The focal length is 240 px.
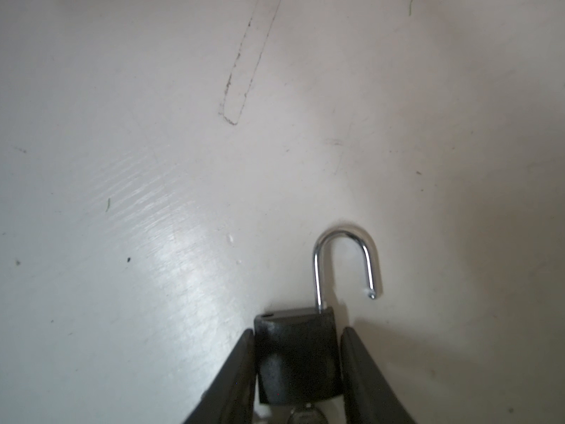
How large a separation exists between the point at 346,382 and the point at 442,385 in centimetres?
4.1

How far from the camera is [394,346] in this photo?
96mm

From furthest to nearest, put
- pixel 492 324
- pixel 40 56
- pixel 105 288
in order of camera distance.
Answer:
pixel 40 56
pixel 105 288
pixel 492 324

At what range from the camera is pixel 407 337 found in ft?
0.313

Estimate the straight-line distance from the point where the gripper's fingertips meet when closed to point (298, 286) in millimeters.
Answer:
20

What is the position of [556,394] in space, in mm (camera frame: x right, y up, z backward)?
(105, -66, -85)

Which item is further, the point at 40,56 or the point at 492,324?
the point at 40,56

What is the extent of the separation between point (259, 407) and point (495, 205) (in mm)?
128

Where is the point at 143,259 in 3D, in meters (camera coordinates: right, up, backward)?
(-0.064, -0.021, -0.116)

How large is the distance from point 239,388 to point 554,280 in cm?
12.7

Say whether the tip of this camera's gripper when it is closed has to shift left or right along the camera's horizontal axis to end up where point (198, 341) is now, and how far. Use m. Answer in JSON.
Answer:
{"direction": "left", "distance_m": 0.042}

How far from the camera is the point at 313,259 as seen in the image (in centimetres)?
10.5

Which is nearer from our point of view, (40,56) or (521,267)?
(521,267)

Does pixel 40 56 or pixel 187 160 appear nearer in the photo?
pixel 187 160

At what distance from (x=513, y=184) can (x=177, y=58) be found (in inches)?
6.77

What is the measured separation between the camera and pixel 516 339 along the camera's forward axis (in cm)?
8.9

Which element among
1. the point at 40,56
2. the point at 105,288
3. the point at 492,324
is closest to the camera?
the point at 492,324

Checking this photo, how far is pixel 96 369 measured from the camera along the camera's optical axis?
11.3 cm

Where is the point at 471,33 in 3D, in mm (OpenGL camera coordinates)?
(92, 81, -107)

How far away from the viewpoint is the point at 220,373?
0.074m

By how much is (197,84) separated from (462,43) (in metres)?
0.132

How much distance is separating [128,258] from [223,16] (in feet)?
0.411

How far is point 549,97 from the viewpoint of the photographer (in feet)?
0.322

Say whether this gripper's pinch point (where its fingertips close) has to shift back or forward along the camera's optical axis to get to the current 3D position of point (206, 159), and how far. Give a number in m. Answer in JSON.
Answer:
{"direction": "forward", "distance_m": 0.023}

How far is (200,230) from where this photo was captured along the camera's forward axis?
11.4 cm

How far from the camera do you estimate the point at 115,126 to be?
0.128 meters

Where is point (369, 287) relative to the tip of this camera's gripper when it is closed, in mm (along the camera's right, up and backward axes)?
(32, 18, -4)
